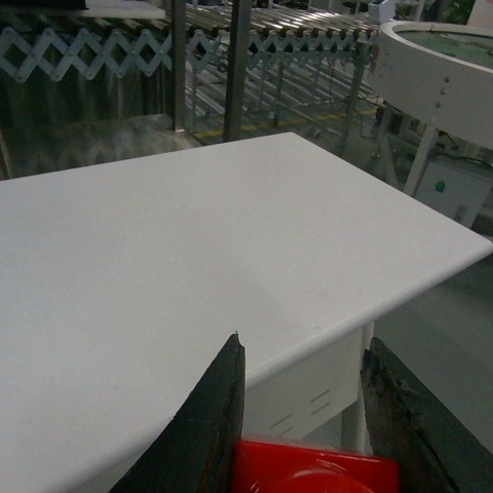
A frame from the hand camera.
Are my fingertips within 2 inches of the red block at pixel column 315, row 471?
Answer: Yes
